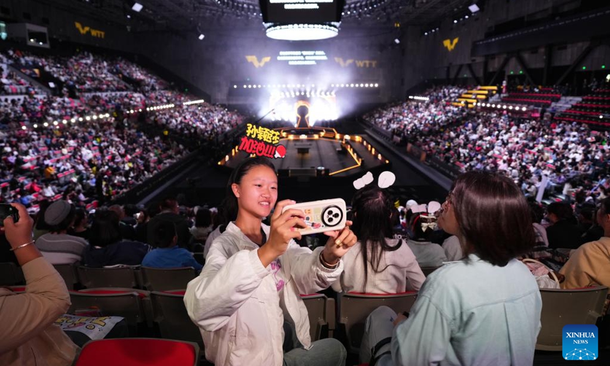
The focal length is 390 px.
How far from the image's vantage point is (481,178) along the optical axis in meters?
1.52

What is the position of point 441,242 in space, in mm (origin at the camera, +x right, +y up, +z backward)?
(2010, -872, -5699)

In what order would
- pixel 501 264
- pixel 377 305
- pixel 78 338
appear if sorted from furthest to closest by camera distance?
pixel 377 305, pixel 78 338, pixel 501 264

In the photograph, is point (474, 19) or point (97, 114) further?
point (474, 19)

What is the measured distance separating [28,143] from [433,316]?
1640 centimetres

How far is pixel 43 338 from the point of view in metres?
1.94

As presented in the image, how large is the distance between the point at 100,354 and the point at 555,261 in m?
4.35

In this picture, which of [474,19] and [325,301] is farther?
[474,19]

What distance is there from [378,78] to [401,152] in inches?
869

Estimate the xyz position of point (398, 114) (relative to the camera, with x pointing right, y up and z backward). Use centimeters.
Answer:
(812, 592, -3350)

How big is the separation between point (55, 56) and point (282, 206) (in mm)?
30988

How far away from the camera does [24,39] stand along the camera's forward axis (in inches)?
941

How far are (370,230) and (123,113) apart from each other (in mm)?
22684

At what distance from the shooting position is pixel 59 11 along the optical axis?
2895 centimetres

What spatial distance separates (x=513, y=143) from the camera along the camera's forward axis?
16.4 meters

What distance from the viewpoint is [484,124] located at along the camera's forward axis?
20.9 meters

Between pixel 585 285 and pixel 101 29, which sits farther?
pixel 101 29

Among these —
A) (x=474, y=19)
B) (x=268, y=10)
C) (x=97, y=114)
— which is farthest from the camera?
(x=474, y=19)

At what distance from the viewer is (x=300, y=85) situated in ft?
137

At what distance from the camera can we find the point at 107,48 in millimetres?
34969

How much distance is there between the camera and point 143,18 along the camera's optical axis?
3338 centimetres

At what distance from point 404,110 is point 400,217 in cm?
2692

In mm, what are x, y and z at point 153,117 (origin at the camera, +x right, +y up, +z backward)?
(-9893, 4306, -25312)
